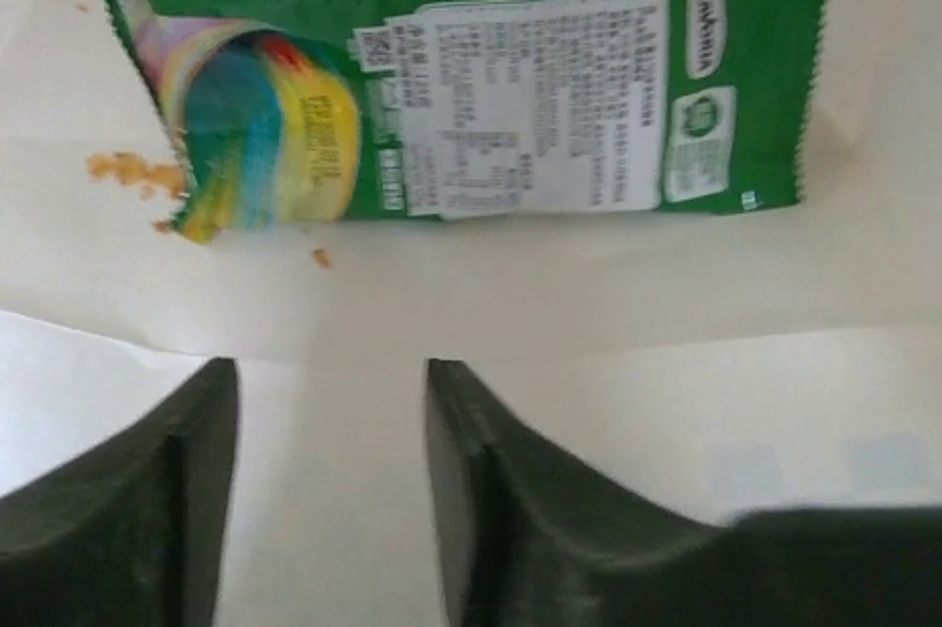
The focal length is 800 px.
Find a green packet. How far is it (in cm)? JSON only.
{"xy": [574, 64], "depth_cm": 19.0}
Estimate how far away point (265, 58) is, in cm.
19.9
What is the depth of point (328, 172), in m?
0.217
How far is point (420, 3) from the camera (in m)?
0.186
